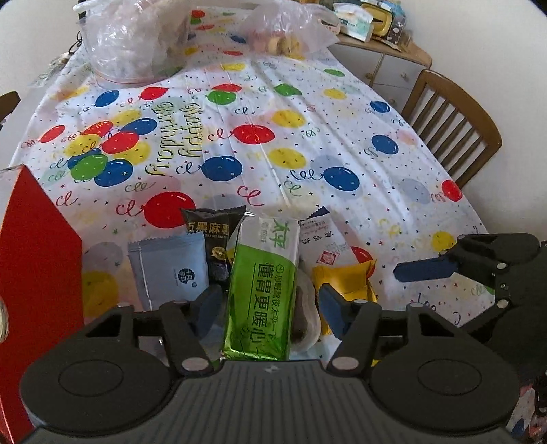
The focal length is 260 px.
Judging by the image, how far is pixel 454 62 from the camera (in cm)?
62.6

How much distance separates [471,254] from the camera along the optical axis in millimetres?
152

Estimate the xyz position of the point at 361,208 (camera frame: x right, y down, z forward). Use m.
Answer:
(0.097, -0.020, 0.264)

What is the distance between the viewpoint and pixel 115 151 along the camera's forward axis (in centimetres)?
25.7

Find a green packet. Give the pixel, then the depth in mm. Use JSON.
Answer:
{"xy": [262, 290], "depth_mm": 168}

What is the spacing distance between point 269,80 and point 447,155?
2.642 feet

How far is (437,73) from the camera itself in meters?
0.695

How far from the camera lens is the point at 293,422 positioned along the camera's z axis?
0.137 feet

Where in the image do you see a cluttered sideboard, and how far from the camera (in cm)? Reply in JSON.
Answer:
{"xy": [383, 38], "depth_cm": 72.8}

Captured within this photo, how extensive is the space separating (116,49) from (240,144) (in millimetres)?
276

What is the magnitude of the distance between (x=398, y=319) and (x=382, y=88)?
971 mm

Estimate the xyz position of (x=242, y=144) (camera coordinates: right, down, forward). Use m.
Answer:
(-0.034, -0.097, 0.287)

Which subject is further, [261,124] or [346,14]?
[346,14]

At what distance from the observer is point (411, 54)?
736mm

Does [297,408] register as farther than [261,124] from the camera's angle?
No

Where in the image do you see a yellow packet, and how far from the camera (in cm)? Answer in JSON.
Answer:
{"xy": [345, 277], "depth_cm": 18.9}

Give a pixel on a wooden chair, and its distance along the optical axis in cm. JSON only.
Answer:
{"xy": [454, 130], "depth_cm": 74.2}

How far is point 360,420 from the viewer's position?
4.0cm

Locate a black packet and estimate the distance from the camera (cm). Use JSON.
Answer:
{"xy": [212, 236], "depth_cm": 18.3}

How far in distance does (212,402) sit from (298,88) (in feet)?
1.465

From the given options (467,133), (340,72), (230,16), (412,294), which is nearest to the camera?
(412,294)

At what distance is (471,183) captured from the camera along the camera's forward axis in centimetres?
75.6

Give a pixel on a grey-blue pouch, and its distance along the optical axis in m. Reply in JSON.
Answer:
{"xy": [169, 266], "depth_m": 0.167}
